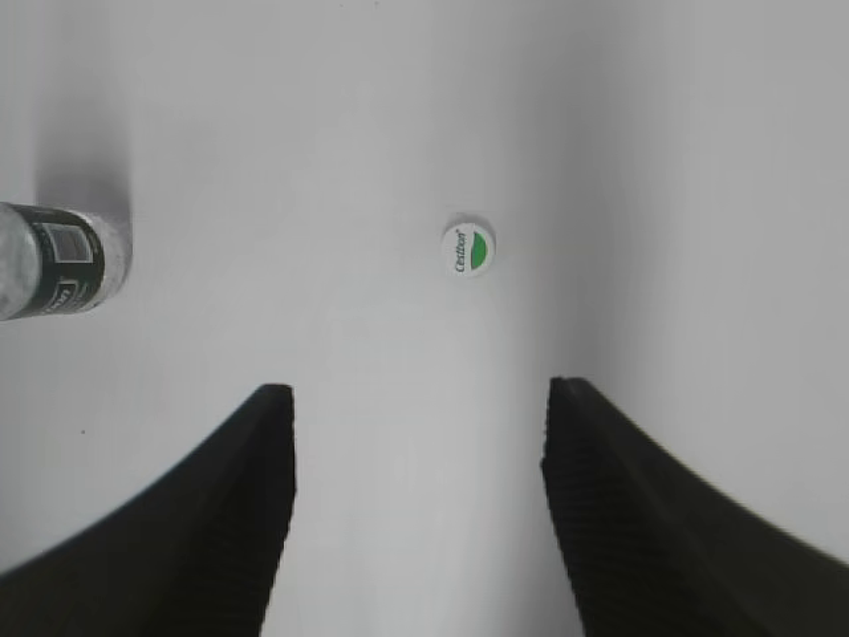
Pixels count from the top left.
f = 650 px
is the cap near <470, 246> more right than the gripper fingers Yes
Along the viewing direction, how far away is the bottle near <60, 262>? 32.9 centimetres
Does the end effector have to travel left to line up with the bottle near <60, 262>? Yes
